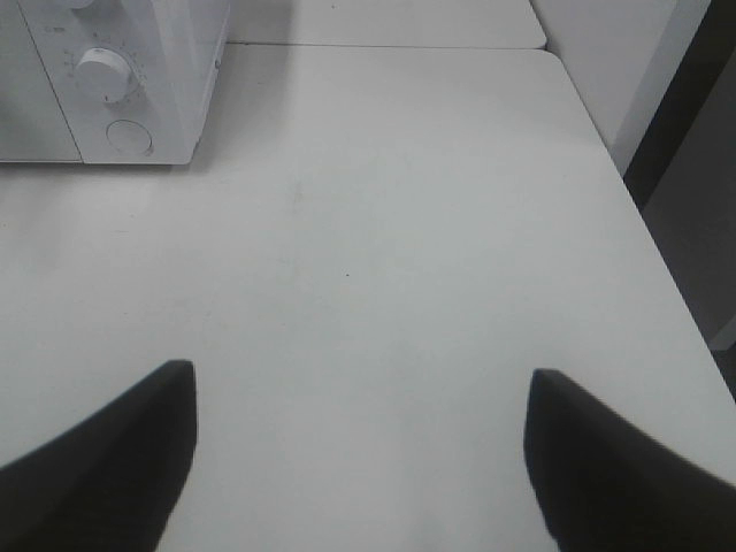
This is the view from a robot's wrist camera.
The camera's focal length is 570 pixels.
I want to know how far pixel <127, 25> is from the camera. 16.1 inches
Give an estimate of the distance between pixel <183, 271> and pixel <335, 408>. 6.4 inches
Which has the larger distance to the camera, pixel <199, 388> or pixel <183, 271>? Pixel <183, 271>
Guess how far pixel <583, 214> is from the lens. 19.9 inches
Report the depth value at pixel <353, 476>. 13.4 inches
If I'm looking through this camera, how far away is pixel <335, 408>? 14.5 inches
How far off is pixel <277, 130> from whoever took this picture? 22.3 inches
